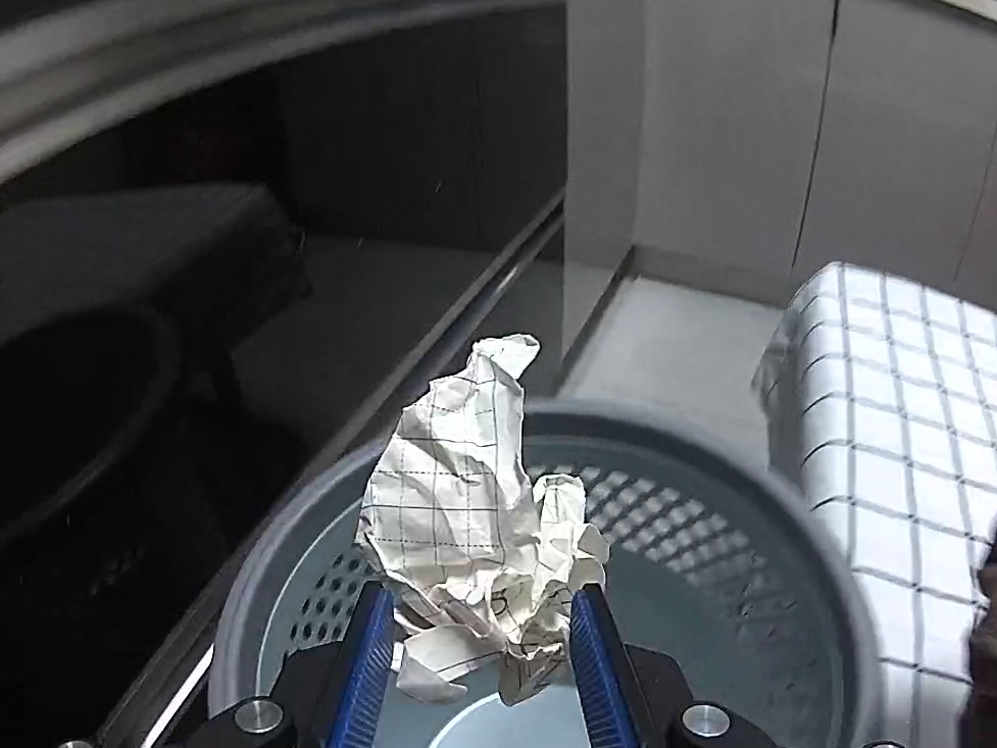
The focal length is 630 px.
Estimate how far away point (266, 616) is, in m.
0.248
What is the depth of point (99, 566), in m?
0.252
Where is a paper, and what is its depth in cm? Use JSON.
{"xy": [484, 558], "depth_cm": 11.4}
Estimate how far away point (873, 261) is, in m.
1.044
